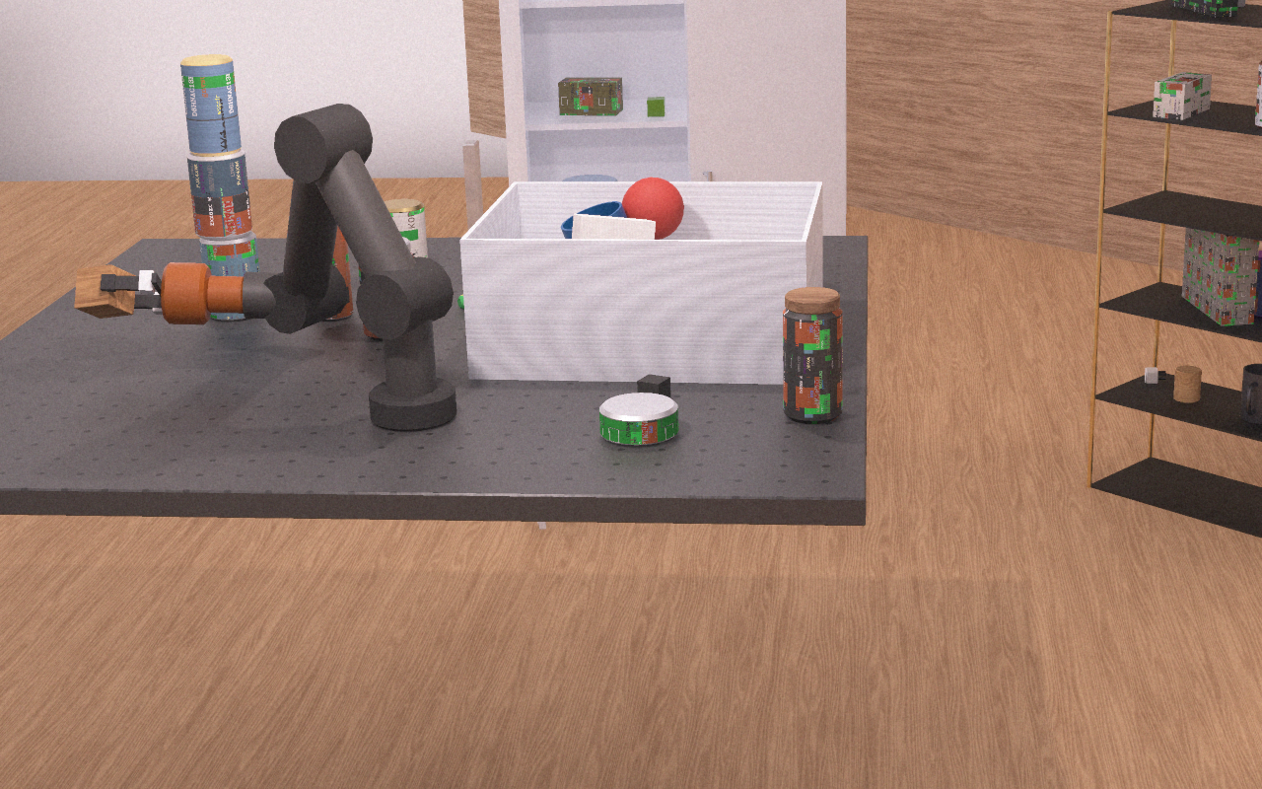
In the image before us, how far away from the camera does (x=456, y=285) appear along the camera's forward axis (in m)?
2.718

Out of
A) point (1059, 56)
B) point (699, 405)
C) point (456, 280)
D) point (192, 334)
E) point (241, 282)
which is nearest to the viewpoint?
point (699, 405)

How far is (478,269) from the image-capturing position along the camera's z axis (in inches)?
89.67

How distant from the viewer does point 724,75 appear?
12.788ft

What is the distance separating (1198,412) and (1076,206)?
2037 millimetres

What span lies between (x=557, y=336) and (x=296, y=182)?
349 millimetres

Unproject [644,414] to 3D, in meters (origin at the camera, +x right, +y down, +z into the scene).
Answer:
(0.014, 0.021, 2.077)

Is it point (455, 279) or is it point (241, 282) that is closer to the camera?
point (241, 282)

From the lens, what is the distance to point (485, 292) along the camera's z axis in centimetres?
228.5

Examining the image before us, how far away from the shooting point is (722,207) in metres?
2.512

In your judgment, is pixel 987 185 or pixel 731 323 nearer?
pixel 731 323

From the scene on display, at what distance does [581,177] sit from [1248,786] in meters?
1.356

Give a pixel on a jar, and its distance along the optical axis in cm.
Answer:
(812,355), 210.2 cm

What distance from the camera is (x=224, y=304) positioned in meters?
2.376

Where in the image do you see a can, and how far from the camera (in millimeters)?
(211, 105), 2497 millimeters

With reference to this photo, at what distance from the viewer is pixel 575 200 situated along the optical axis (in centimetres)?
253.9

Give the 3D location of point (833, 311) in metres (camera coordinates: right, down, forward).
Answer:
(0.217, -0.089, 2.100)

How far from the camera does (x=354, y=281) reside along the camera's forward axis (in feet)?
9.043

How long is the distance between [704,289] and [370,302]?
38.5cm
